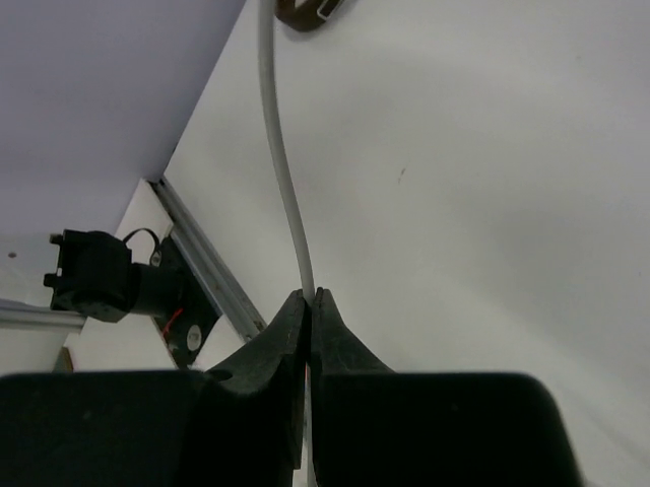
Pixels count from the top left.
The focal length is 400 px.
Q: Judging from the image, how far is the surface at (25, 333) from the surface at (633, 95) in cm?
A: 91.2cm.
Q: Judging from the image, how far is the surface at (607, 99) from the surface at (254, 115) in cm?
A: 37.6cm.
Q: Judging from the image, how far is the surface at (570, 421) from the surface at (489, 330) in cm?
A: 6.1cm.
